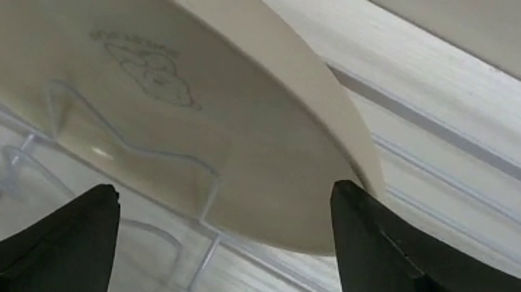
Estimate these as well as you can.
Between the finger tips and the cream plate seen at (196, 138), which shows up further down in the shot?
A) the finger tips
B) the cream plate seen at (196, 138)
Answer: A) the finger tips
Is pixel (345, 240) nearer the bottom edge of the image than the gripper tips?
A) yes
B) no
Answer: A) yes
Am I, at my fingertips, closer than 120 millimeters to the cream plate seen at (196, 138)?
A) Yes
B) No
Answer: A) Yes
